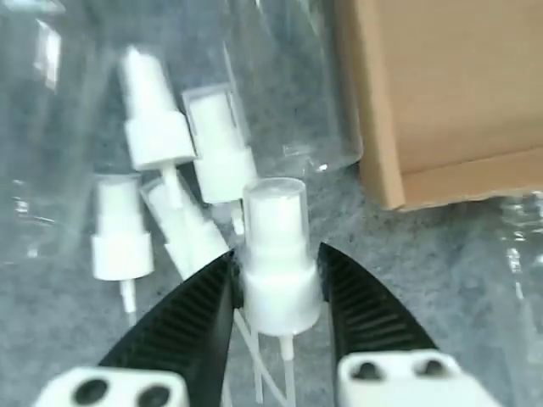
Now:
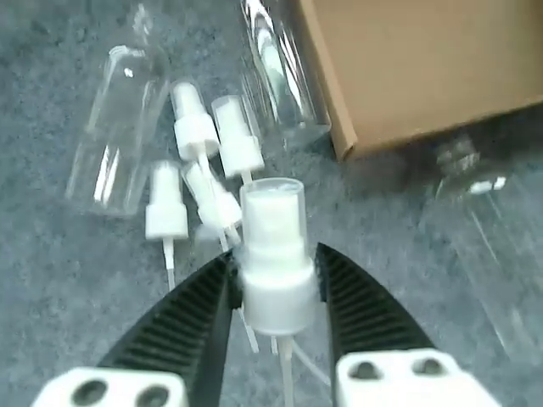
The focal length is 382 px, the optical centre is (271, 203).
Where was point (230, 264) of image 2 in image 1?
on the gripper
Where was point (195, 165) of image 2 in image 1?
[160, 185]
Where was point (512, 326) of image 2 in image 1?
[528, 378]
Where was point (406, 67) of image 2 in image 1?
[484, 48]
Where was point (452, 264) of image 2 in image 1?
[481, 314]
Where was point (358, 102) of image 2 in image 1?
[403, 98]
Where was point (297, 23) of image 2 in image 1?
out of view
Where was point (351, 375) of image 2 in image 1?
on the gripper
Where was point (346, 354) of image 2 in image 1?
on the gripper
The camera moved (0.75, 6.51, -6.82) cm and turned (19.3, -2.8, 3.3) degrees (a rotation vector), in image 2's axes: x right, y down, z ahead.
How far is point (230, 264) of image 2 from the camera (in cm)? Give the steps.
In image 1: it moves with the camera, so can't triangulate
Depth by eye ≈ 12.2 cm
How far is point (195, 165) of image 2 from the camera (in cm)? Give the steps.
In image 1: (160, 185)
Lens distortion: small
Without the rotation = (160, 185) rotated by (-19.3, 2.8, -3.3) degrees = (179, 322)
Shift in y = 322 - 165 = 157 px
Pixels from centre = 322 - 203 = 119 px
Depth = (focal length * move down - pixels from centre * move ahead) / shift = (382 * 6.51 - 119 * (-6.82)) / 157 = (2486.82 - (-811.58)) / 157 = 3298.4 / 157 = 21.0 cm
